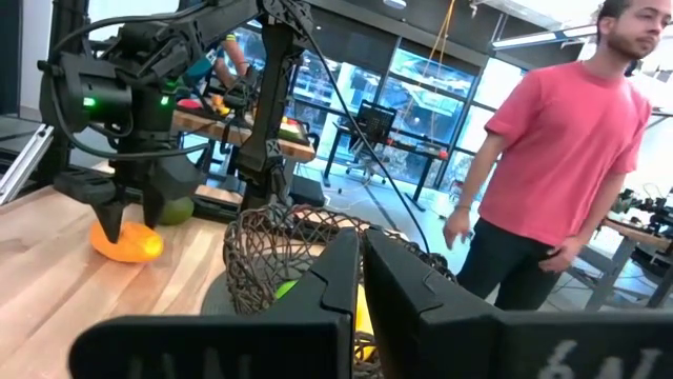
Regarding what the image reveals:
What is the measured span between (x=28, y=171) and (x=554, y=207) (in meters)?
1.540

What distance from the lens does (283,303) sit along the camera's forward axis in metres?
0.063

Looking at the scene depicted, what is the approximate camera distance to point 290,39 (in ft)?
1.872

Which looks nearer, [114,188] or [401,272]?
[401,272]

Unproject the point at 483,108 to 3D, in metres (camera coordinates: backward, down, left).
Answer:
(-4.655, -1.061, -2.021)

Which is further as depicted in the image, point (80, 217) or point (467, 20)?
point (467, 20)

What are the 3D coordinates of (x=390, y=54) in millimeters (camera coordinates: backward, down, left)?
(-4385, -1697, -718)

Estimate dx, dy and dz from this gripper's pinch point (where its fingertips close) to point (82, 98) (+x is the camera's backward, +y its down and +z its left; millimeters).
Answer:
(-233, -107, 264)

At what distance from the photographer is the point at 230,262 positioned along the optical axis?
36.4 cm

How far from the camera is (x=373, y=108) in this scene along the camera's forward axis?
13.894ft

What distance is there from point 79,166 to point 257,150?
35.4 cm

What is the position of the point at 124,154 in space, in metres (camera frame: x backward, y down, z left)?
(-0.412, -0.040, 0.253)

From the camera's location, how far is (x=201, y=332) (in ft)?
0.116

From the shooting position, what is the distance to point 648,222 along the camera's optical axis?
260.1 cm

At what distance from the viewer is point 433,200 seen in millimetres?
4787

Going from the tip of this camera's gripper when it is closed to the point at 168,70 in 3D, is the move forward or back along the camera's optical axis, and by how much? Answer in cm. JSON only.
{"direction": "forward", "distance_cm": 28.7}

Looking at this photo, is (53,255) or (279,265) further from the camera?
(279,265)

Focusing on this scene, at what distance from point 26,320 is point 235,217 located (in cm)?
35.4

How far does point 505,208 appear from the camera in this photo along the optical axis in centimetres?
138.5

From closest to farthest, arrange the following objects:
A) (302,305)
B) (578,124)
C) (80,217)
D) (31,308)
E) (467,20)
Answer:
(302,305) → (31,308) → (80,217) → (578,124) → (467,20)

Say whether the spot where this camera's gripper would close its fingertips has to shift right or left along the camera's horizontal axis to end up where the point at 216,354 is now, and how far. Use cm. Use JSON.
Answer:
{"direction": "left", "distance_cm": 2.3}

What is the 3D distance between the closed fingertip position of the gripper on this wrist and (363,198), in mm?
3935

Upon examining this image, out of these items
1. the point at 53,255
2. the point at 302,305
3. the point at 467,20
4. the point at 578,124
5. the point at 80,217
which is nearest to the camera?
the point at 302,305

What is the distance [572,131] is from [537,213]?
325 mm

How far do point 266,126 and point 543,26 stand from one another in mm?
4660

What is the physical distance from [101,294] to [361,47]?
4.416 metres

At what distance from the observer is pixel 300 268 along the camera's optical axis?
1.844ft
